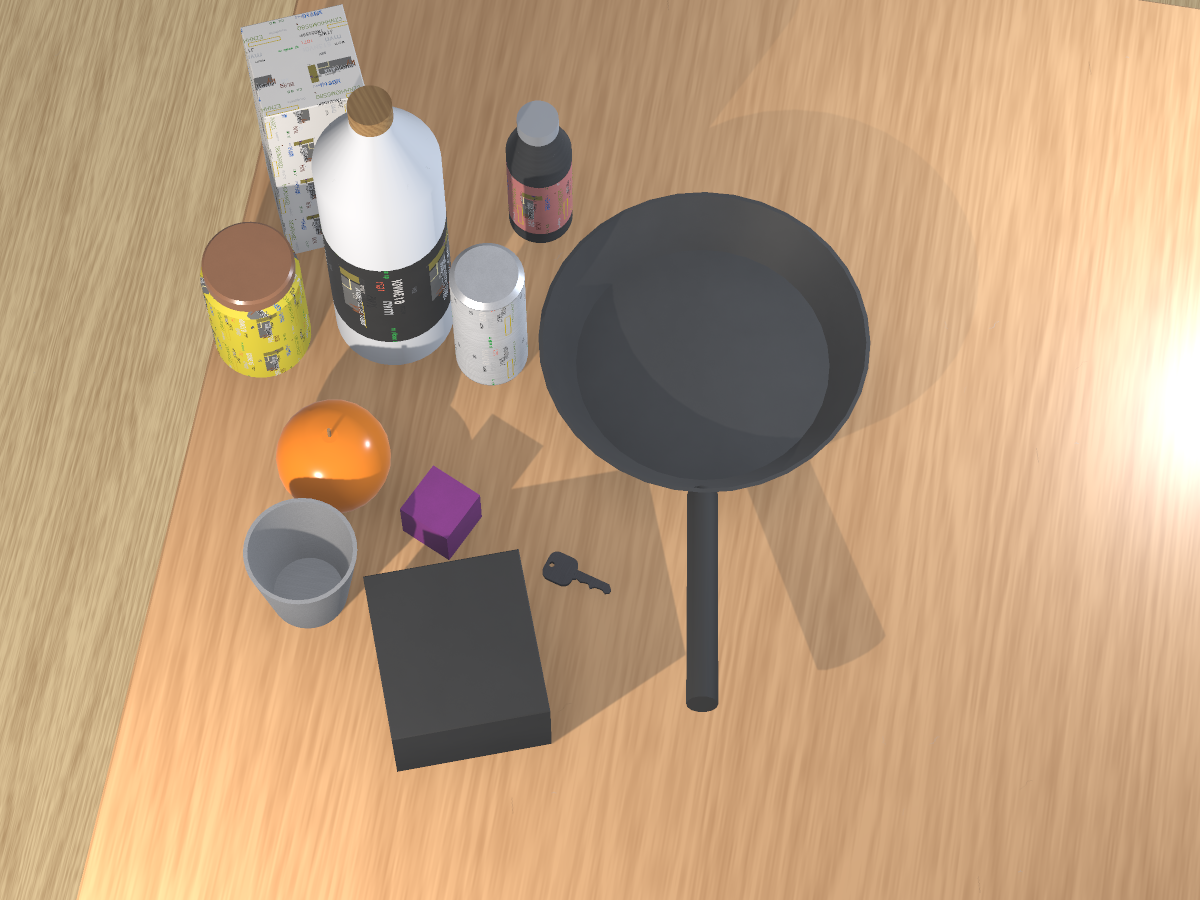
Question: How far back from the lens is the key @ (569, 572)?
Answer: approx. 2.41 m

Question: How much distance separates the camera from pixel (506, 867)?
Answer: approx. 2.33 m

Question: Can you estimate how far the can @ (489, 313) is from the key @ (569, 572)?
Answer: approx. 0.20 m

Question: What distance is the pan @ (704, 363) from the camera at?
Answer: approx. 2.48 m

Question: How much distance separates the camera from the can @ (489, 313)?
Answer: approx. 2.36 m

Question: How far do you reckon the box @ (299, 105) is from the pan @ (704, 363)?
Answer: approx. 0.37 m

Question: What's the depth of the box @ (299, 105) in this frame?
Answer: approx. 2.33 m

